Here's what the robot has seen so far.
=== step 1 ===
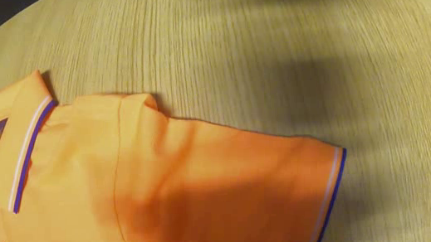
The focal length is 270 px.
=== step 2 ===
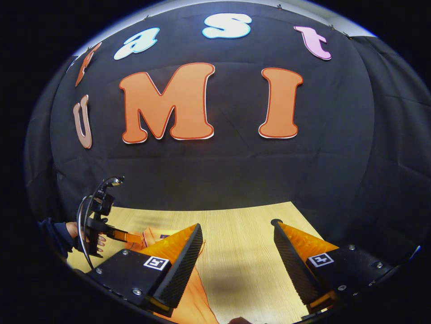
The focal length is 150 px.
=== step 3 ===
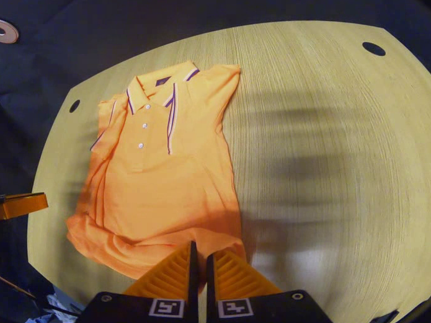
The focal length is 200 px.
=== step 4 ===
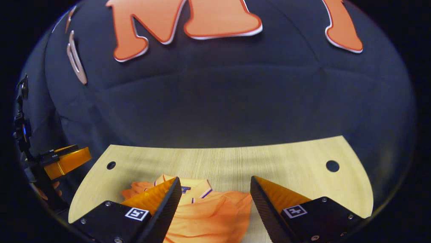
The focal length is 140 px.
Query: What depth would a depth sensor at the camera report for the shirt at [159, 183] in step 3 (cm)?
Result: Estimated at 27.0 centimetres.
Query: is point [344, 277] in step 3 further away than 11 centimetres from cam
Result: Yes.
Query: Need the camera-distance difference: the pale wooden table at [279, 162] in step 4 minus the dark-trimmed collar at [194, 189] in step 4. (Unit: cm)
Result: The pale wooden table at [279, 162] in step 4 sits 5.2 centimetres further back.
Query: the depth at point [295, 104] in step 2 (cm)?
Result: 43.8 centimetres from the camera.
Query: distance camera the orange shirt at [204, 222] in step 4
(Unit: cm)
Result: Close to 22.5 centimetres.
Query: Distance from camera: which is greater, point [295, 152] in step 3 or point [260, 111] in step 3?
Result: The farther one is point [260, 111] in step 3.
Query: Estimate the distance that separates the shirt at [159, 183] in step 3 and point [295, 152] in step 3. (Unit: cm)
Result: 18.8 centimetres
